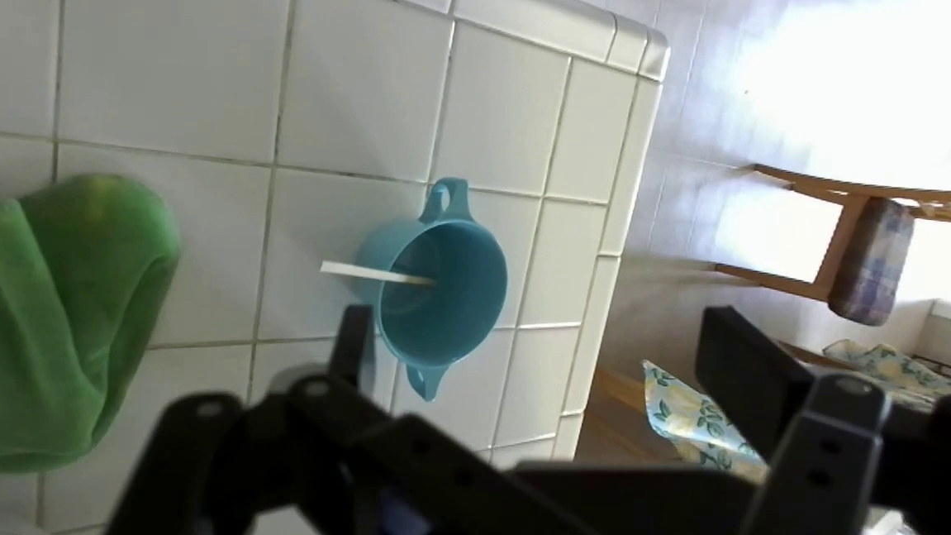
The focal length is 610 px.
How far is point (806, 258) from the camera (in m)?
2.74
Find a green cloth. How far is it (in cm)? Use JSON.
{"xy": [35, 273], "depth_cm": 27.9}
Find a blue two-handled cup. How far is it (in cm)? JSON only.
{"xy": [439, 317], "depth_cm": 42.5}
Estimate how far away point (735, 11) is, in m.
2.05
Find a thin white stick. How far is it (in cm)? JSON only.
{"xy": [412, 281], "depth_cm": 38.7}
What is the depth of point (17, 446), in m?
0.30
